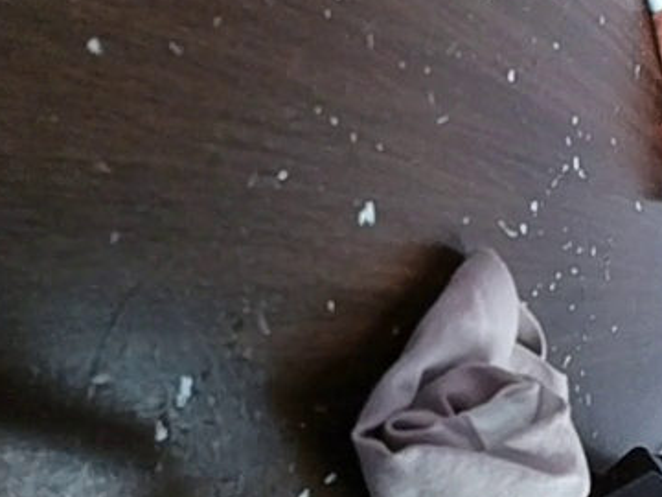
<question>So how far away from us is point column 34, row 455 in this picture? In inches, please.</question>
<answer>2.8 inches.</answer>
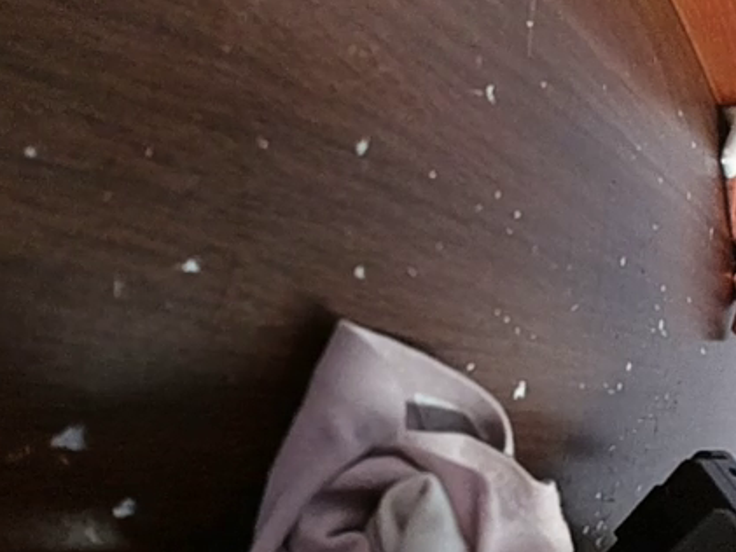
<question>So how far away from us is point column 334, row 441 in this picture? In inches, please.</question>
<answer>3.2 inches.</answer>
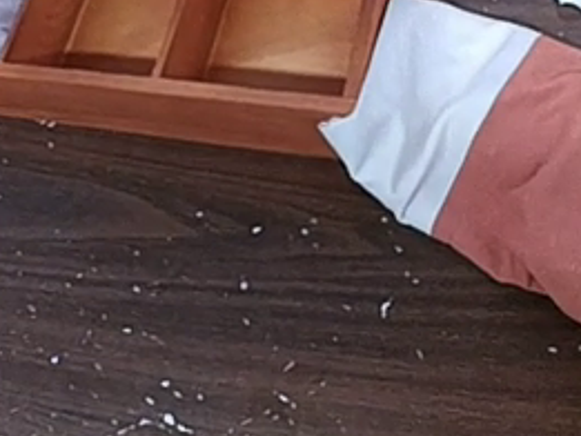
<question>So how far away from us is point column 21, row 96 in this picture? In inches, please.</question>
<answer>13.7 inches.</answer>
